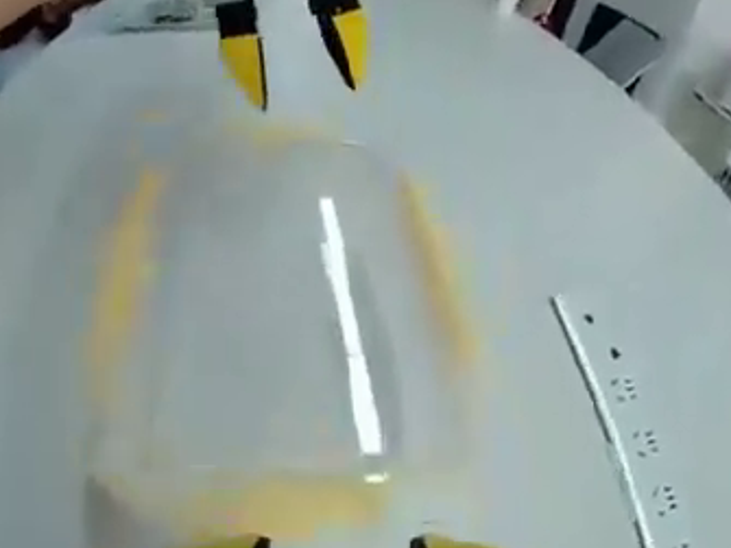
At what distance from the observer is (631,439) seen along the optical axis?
264mm

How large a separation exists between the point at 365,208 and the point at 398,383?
15.5 centimetres

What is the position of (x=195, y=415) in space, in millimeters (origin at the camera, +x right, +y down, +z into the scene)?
(-88, 72, 217)

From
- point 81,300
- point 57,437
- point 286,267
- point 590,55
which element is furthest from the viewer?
point 590,55

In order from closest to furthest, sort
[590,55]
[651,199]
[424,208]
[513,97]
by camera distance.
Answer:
[424,208]
[651,199]
[513,97]
[590,55]

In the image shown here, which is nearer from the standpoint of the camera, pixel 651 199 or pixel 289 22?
pixel 651 199

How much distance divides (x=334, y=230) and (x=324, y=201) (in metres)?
0.034

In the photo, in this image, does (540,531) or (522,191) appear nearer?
(540,531)

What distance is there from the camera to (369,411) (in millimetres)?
241

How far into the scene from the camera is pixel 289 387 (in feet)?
0.791

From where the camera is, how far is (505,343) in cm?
29.6

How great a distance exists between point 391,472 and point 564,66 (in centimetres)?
100.5

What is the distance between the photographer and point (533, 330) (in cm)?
31.1

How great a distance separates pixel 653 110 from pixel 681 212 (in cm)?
232.2

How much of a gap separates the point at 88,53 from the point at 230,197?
17.11 inches

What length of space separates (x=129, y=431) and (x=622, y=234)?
0.481 m

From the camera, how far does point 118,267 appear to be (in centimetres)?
27.3

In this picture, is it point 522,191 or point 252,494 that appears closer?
point 252,494

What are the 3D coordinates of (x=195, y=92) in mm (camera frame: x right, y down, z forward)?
(-181, -204, 454)

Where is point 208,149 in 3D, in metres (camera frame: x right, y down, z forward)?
(-0.136, -0.113, 0.381)

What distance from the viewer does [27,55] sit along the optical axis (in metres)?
0.919

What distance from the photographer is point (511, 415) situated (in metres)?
0.258

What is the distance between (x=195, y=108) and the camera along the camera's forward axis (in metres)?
0.429
